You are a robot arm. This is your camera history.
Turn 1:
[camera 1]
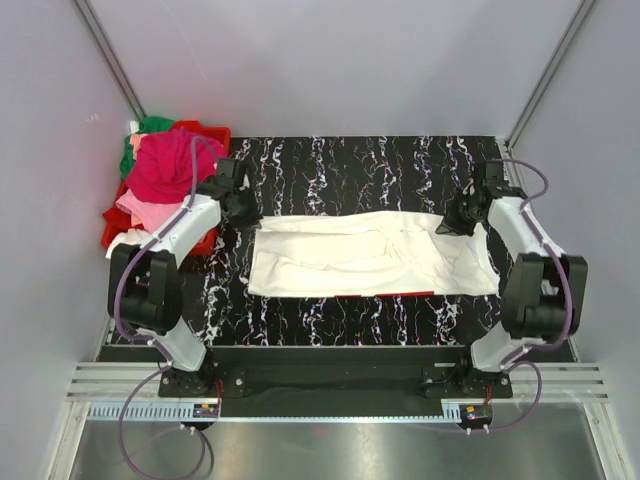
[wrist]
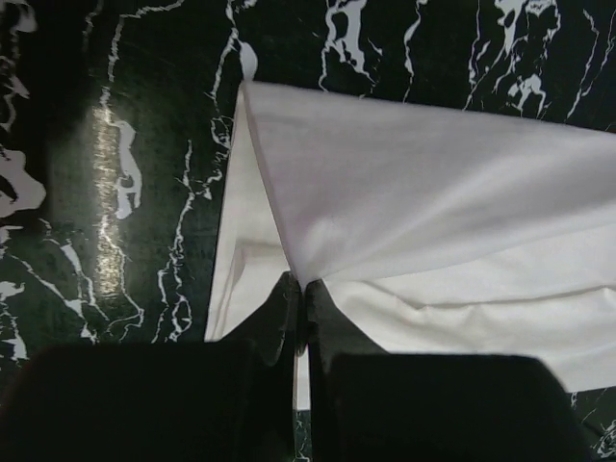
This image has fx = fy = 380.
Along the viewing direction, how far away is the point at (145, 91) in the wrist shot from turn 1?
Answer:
18.5 cm
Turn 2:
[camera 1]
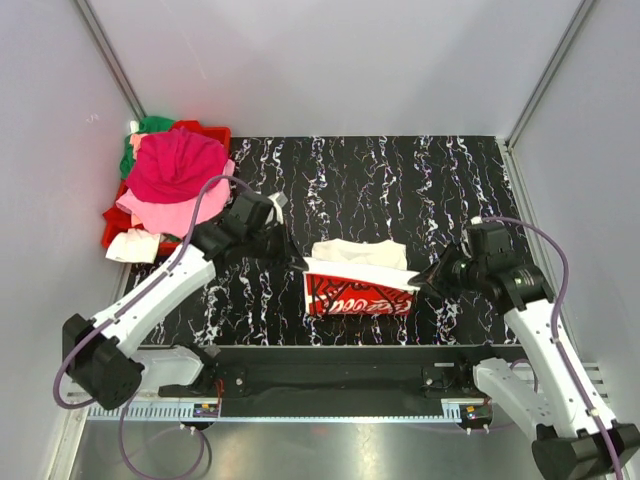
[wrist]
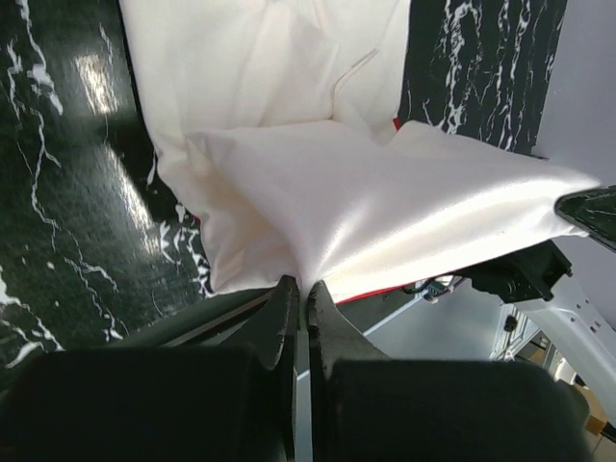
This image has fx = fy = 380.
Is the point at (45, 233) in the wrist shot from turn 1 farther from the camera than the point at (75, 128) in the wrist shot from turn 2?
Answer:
no
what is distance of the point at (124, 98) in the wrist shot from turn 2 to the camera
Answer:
24.0 cm
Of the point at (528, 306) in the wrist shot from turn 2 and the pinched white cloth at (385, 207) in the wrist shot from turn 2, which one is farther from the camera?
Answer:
the point at (528, 306) in the wrist shot from turn 2
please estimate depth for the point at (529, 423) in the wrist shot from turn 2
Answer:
3.0 cm
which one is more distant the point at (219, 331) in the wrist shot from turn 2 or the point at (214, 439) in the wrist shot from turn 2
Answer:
the point at (219, 331) in the wrist shot from turn 2
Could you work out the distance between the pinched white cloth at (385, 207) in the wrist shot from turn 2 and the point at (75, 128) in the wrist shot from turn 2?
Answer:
19.6 cm
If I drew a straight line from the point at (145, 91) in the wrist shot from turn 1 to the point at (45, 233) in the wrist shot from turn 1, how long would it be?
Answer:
9.2 cm
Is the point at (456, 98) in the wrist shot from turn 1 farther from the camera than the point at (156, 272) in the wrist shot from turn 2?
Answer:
no
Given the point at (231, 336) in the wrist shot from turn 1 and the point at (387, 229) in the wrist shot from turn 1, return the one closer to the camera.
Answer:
the point at (231, 336) in the wrist shot from turn 1
